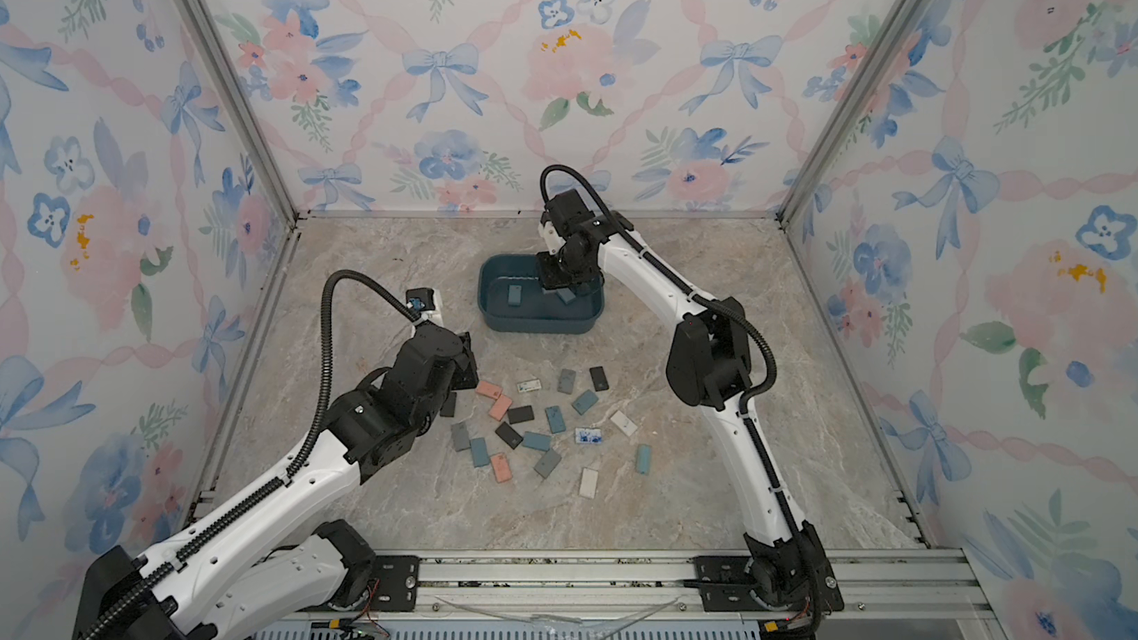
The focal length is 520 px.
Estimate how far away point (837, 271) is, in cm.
108.6
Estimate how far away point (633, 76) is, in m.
0.997
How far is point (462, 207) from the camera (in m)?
1.252
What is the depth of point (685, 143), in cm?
111.8
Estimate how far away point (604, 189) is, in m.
1.215
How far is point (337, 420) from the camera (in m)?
0.535
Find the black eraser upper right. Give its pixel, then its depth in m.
(597, 375), 0.965 m
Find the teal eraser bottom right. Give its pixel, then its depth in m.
(643, 452), 0.872 m
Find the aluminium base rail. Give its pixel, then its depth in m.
(560, 605), 0.742 m
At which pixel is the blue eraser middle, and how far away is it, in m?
(557, 424), 0.904 m
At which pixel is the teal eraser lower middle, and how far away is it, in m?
(543, 442), 0.892 m
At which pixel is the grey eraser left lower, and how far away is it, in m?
(460, 432), 0.900 m
